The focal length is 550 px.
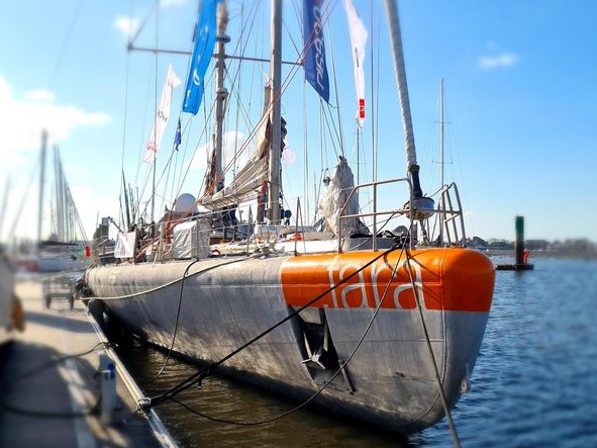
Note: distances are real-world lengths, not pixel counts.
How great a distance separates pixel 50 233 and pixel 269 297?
5.31m

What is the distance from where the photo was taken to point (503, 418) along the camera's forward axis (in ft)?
28.5

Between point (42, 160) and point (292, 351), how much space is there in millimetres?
5768

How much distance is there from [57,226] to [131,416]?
3.65 meters

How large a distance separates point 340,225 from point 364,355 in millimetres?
1769

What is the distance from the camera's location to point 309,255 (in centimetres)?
825

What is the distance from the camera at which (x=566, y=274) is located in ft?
20.3

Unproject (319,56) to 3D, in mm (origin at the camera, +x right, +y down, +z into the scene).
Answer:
(401, -3175, 10455)

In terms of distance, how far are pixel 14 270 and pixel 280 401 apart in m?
7.04

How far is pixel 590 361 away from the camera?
7.49m

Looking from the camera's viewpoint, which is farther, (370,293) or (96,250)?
(96,250)

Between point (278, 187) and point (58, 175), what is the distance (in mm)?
8181

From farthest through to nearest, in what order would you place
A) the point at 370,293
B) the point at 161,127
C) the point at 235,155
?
the point at 161,127, the point at 235,155, the point at 370,293

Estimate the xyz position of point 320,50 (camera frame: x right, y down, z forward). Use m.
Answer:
(0.42, -3.27, 10.39)

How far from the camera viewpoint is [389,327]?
22.2 feet

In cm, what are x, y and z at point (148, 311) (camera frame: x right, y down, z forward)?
(-349, 205, 1291)

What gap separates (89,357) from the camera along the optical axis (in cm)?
619

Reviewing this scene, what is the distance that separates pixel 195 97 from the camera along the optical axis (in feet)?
43.0

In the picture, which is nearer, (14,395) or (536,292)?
(14,395)

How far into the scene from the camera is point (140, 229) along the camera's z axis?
16.9 m

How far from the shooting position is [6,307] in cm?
267

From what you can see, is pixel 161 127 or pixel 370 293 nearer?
pixel 370 293

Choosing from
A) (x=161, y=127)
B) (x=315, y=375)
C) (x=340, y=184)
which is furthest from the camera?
(x=161, y=127)
